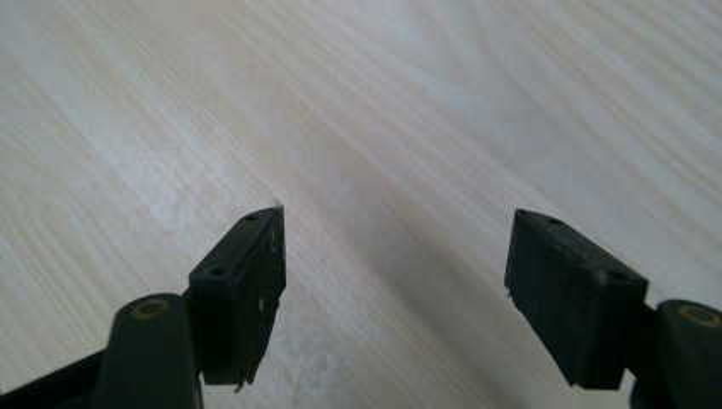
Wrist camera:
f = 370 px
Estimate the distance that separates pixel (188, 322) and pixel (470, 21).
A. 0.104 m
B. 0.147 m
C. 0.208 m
B. 0.147 m
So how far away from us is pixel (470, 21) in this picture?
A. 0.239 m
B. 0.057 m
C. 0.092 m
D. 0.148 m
D. 0.148 m
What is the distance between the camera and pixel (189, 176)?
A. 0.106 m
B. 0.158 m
B. 0.158 m
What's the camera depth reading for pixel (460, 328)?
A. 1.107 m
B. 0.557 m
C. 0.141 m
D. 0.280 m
C. 0.141 m
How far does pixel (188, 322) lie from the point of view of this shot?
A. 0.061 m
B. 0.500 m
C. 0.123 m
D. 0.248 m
A. 0.061 m
